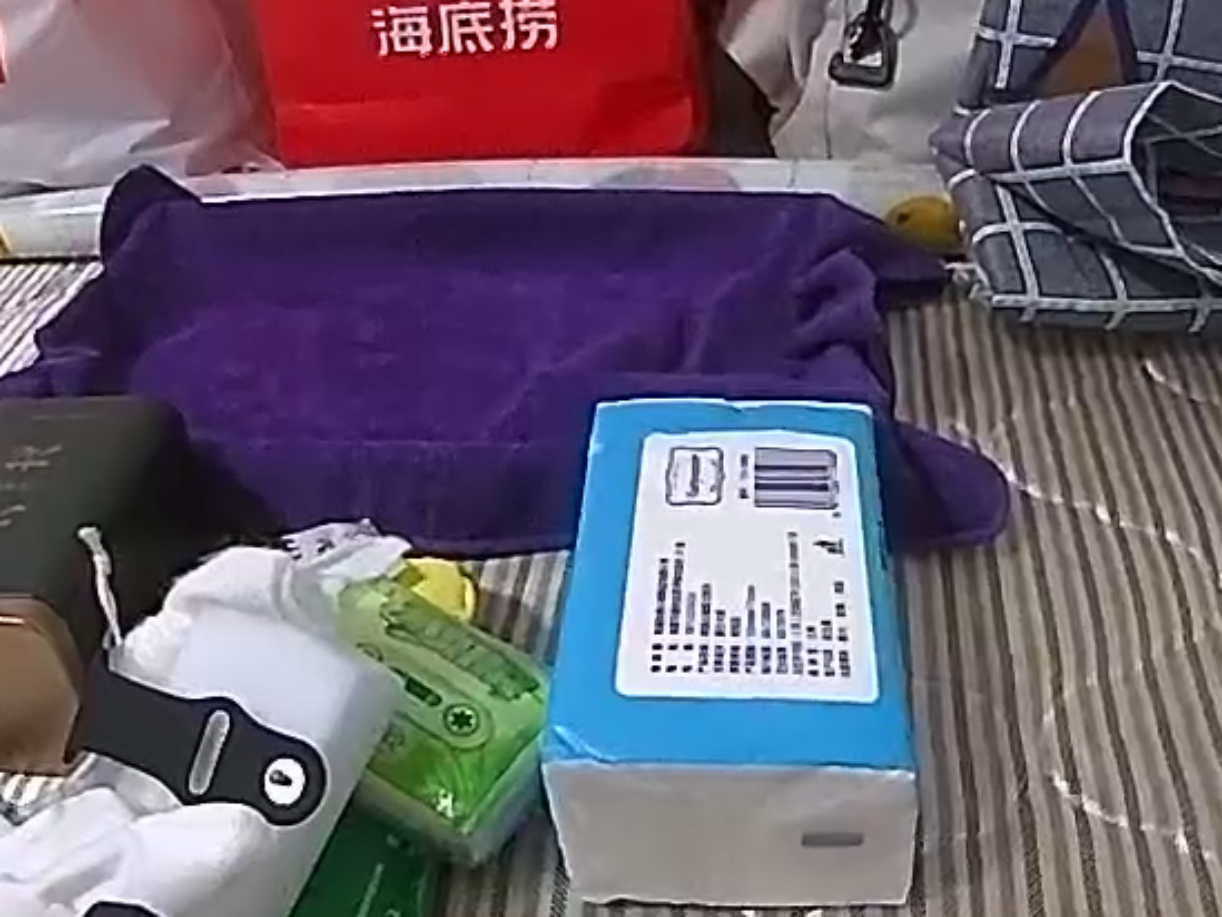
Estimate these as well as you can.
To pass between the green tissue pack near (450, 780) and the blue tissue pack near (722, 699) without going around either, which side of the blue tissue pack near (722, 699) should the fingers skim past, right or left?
left
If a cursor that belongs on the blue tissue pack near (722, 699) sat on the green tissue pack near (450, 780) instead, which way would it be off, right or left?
left
